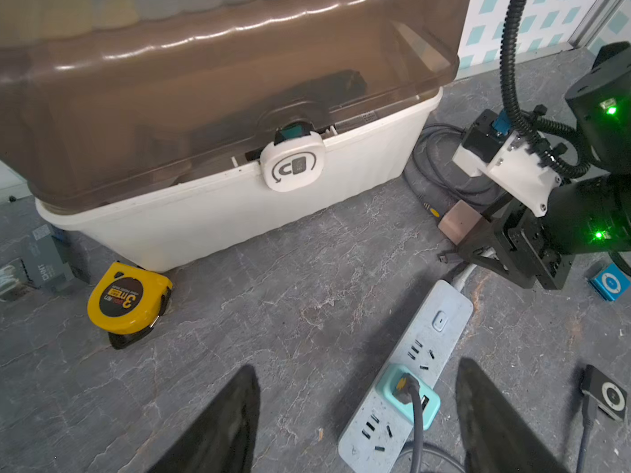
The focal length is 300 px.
Suppose the yellow tape measure slid a tiny bit left within the picture. Would its on-screen distance from the pink charger seen at (x=461, y=225) grow?
yes
To guide a person at the camera from the yellow tape measure to the pink charger seen at (x=461, y=225), do I say go right or left?
right
If the goal is to get the teal charger seen at (x=429, y=411) nearer the photo's vertical midline, should I tap its right or left side?
right
Should a centred tool travel away from or towards the left side of the frame to grab the teal charger seen at (x=429, y=411)?
away from
